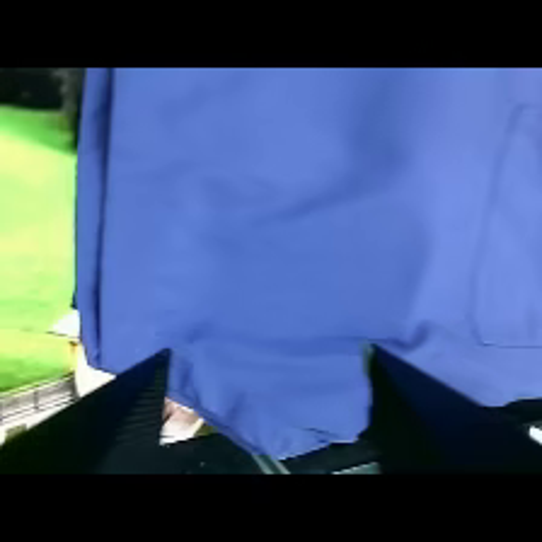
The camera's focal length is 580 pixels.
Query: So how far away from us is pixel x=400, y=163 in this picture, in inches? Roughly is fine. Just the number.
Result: 12
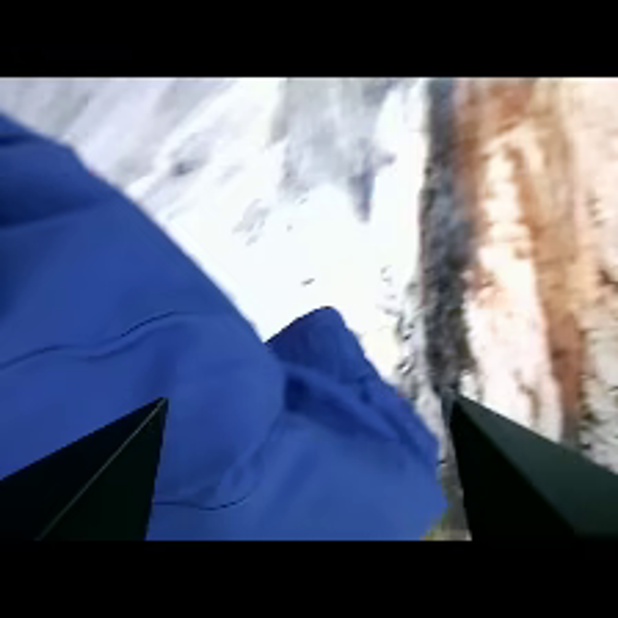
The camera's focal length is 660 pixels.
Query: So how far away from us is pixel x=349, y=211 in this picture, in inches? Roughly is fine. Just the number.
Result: 13
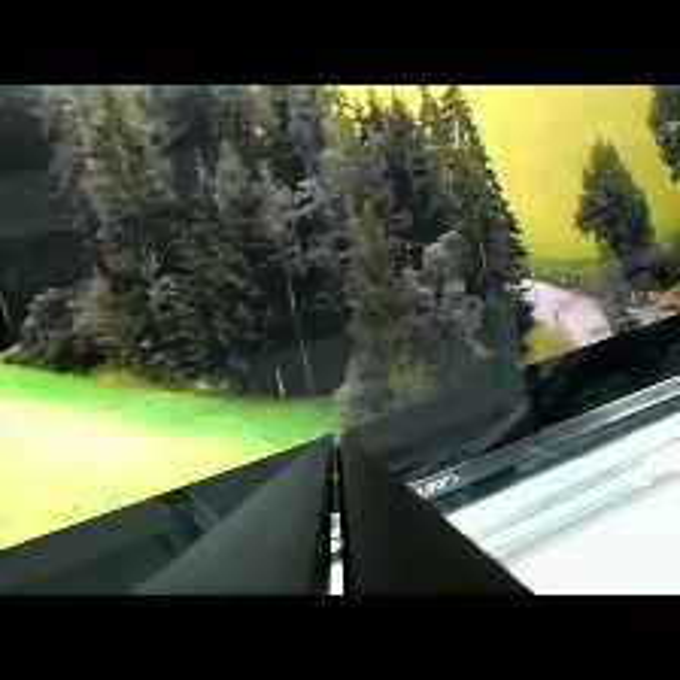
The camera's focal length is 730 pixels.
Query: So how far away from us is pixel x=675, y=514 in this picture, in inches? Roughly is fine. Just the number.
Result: 18
